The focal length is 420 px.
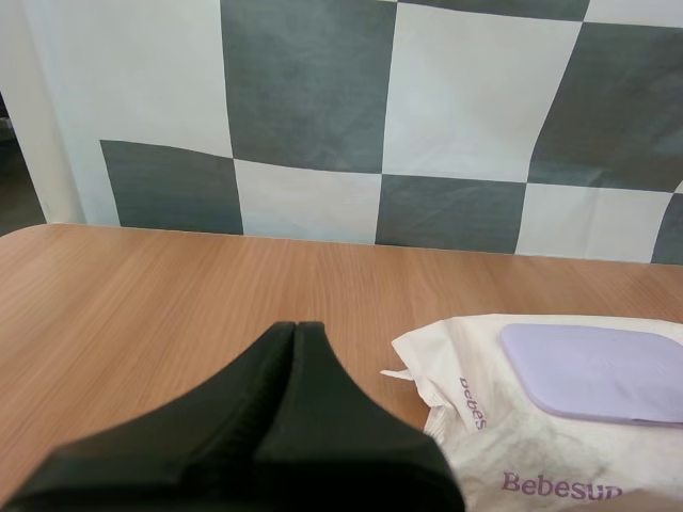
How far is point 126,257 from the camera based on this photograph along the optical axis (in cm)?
41.9

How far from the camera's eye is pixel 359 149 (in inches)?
16.65

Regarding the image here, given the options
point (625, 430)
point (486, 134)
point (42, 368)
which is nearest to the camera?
point (625, 430)

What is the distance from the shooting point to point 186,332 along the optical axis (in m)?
0.334

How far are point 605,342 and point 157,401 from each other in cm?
28.1

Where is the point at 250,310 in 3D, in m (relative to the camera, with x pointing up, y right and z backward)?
(-0.050, -0.088, -0.368)

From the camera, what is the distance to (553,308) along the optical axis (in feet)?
1.275

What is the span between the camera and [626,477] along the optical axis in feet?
0.587

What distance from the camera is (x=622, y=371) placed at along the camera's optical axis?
21.2 centimetres

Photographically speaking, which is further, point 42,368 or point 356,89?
point 356,89

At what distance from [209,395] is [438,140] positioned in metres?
0.385

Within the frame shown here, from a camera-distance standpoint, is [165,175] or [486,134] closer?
[486,134]

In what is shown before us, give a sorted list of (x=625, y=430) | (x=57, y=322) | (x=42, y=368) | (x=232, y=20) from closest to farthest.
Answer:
(x=625, y=430) → (x=42, y=368) → (x=57, y=322) → (x=232, y=20)

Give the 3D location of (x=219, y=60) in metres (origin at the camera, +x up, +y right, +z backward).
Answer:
(0.182, -0.121, -0.384)

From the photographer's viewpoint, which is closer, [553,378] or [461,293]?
[553,378]

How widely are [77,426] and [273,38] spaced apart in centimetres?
34.2

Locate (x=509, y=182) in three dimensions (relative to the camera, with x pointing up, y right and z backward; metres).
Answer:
(0.075, 0.169, -0.436)

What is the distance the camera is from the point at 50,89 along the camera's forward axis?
40.7cm

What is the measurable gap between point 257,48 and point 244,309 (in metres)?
0.239

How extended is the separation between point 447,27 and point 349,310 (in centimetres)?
26.8

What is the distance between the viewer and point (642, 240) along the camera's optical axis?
0.459 m

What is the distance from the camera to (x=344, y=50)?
15.03 inches

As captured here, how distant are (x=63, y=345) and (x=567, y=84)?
48.0cm
